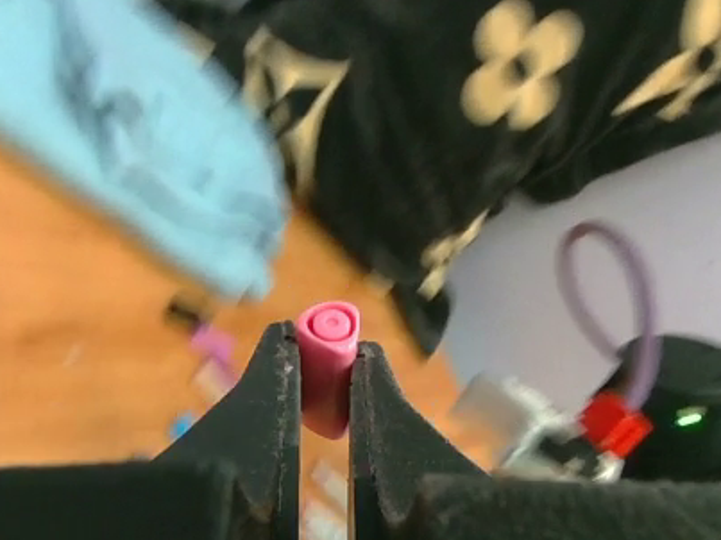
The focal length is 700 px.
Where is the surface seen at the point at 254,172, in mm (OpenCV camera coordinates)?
(-88, -81, 579)

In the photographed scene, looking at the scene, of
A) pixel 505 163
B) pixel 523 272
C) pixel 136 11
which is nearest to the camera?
pixel 136 11

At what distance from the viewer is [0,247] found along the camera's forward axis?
14.96 inches

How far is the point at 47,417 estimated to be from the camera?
35.1cm

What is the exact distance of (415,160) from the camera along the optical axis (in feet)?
2.157

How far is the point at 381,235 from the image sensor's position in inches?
27.98

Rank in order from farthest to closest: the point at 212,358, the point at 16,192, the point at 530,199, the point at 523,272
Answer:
the point at 523,272 → the point at 530,199 → the point at 212,358 → the point at 16,192

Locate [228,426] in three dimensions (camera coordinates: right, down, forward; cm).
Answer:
(-1.8, 2.1, 9.3)

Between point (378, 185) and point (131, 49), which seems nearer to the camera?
point (131, 49)

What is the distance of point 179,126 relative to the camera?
538 mm

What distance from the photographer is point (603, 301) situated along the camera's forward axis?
2.646ft

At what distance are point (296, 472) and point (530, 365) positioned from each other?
0.793 meters

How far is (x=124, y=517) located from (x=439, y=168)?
0.647 meters

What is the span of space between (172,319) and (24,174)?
13.1cm

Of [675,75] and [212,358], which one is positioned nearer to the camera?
[212,358]

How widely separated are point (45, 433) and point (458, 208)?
47.0 cm

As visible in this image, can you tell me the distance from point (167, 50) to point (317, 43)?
0.141 m

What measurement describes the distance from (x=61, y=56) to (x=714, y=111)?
2.010 feet

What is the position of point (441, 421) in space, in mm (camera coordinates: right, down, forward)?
(84, 158, 738)

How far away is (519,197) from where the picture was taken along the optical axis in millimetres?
788

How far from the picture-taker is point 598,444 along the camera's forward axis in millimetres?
274

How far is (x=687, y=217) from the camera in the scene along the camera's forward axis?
773 millimetres
